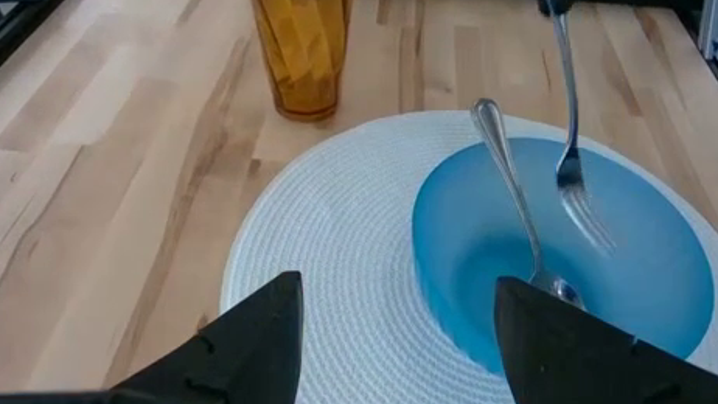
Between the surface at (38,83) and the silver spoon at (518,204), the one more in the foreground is the silver spoon at (518,204).
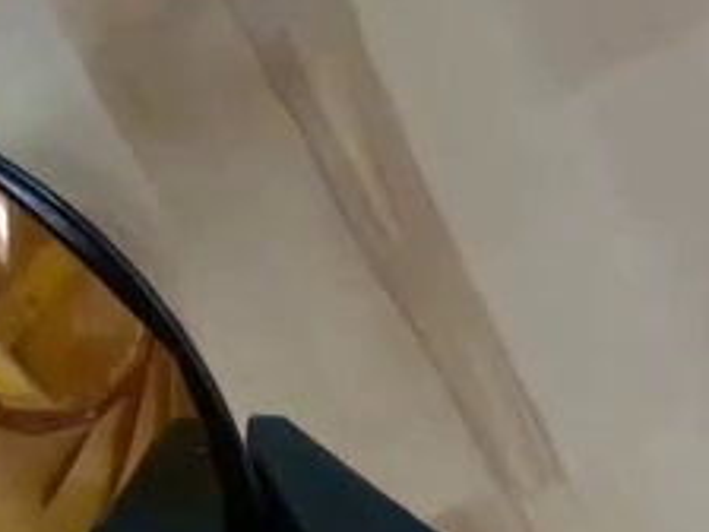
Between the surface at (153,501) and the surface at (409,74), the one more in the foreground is the surface at (153,501).
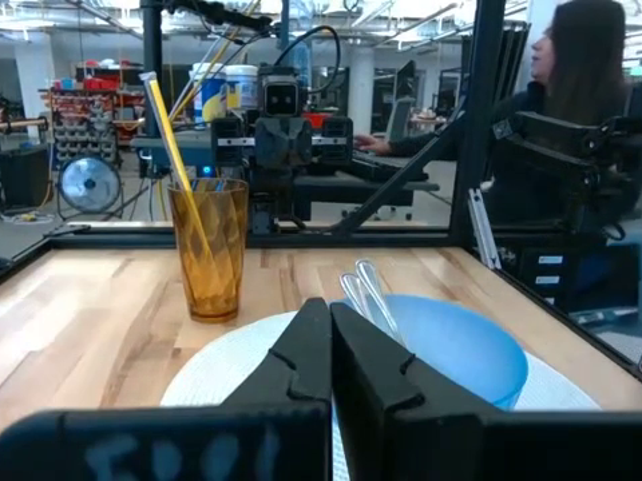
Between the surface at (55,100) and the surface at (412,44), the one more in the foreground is the surface at (55,100).
